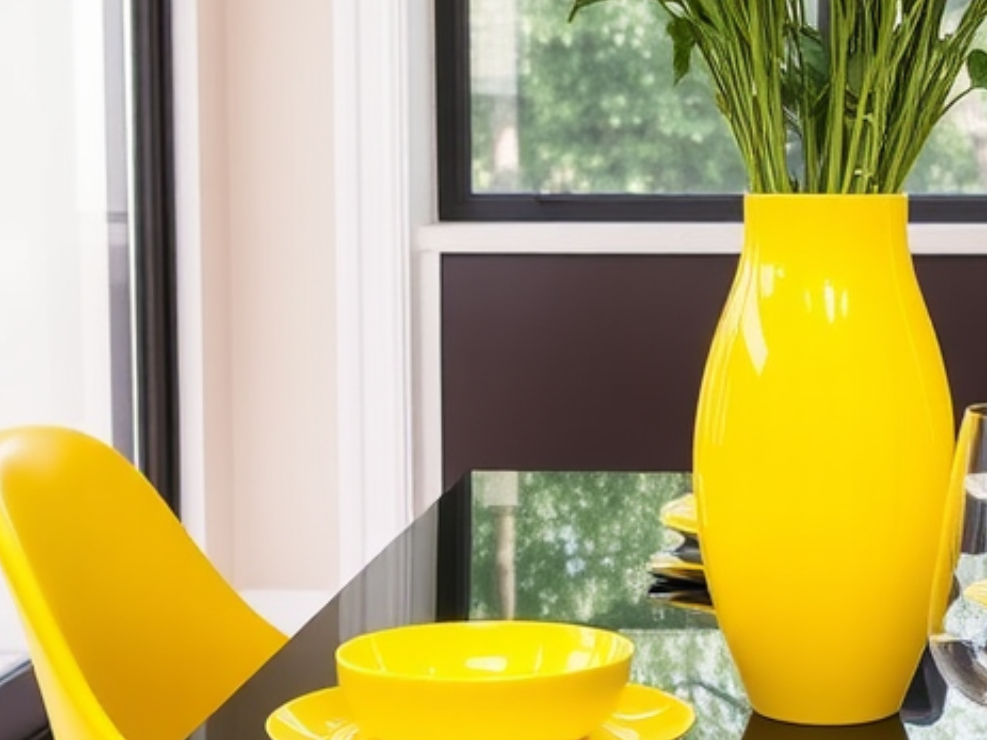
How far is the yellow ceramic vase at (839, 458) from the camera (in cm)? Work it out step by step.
Opposite edges: (823, 194), (823, 725)
Real size ≈ 28.1 cm
Size in pixels = 725 - 194 = 531 px
Focal length ≈ 2240 px
Depth = focal length · real size / size in pixels = 2240 · 28.1 / 531 = 118.5 cm
